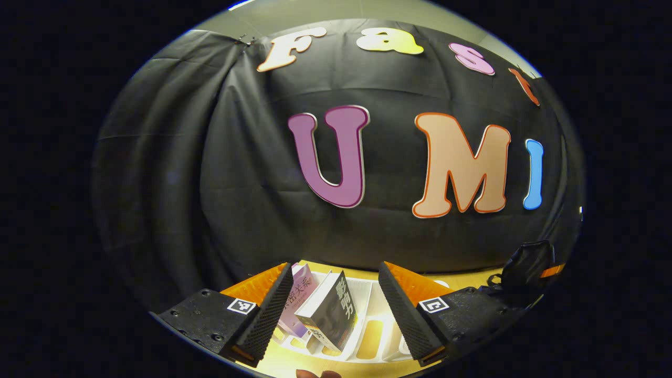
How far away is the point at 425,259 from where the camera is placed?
0.459 metres

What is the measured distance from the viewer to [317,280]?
0.350 metres

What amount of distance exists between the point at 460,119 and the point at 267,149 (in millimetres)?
631

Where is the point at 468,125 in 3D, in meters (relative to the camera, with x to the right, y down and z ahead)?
(0.358, -0.203, 0.315)

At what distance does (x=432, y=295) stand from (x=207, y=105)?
96.2cm

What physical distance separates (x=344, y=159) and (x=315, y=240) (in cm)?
36.9

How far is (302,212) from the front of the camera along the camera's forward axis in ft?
1.887

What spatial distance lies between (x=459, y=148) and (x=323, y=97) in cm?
42.8

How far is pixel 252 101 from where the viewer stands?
535 millimetres

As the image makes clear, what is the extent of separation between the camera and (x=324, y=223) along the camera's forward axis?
0.556 m

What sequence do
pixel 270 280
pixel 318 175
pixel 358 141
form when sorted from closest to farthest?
1. pixel 270 280
2. pixel 358 141
3. pixel 318 175

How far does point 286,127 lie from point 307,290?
54.8 cm

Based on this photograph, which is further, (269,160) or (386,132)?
(269,160)

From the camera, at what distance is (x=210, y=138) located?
21.70 inches

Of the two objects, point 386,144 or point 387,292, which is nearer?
point 387,292

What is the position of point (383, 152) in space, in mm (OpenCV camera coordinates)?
(126, -118, 420)

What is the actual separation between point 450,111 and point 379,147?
0.247 m

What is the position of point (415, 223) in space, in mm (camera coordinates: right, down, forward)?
(224, 102, 431)

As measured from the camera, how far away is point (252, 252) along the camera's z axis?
603 mm

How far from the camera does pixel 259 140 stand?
1.827 feet

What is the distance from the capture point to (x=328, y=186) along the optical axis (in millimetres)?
490

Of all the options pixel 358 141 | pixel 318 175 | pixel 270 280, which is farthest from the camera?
pixel 318 175
